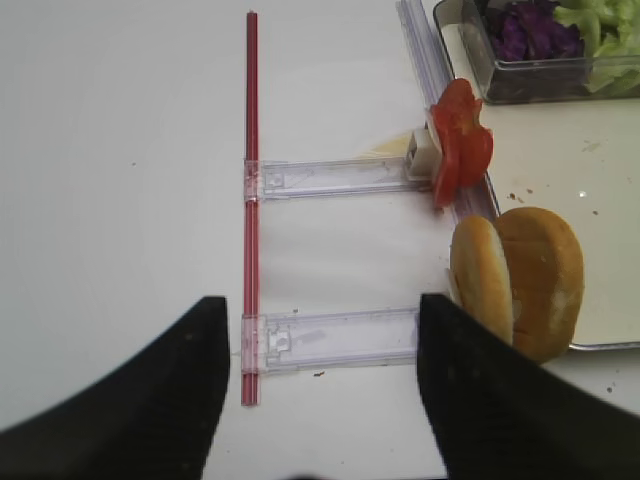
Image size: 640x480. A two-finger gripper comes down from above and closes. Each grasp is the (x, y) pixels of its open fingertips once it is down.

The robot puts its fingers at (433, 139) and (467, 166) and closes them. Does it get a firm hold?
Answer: No

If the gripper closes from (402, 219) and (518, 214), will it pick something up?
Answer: No

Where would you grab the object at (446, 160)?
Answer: [[408, 121], [496, 186]]

